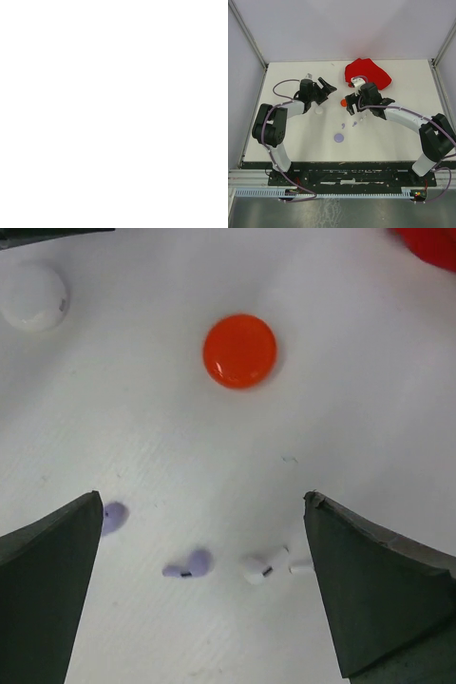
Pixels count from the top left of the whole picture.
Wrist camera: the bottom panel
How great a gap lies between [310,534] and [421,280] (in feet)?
0.67

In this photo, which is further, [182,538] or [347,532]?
[182,538]

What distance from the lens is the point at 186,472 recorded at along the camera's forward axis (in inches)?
10.10

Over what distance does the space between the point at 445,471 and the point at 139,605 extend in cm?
22.4

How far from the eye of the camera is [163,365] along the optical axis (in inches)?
10.24

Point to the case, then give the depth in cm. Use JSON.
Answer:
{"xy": [240, 351], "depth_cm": 23.8}

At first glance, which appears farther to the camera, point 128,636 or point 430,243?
point 128,636

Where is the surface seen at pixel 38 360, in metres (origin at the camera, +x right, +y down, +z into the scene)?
(-0.141, -0.071, 0.267)

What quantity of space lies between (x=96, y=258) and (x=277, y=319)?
14.1 cm

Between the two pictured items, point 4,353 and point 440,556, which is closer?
point 440,556

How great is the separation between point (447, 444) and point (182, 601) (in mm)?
205

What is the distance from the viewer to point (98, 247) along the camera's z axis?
266 mm

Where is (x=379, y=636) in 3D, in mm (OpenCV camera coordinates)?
(36, 42, 89)

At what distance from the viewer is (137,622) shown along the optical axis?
0.840ft

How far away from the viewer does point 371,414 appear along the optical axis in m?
0.25

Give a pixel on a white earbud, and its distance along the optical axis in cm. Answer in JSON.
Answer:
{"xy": [264, 566], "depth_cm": 24.4}

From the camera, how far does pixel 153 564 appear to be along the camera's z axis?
25.6 cm

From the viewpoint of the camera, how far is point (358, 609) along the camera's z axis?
10.0cm

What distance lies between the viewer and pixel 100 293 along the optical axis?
265mm
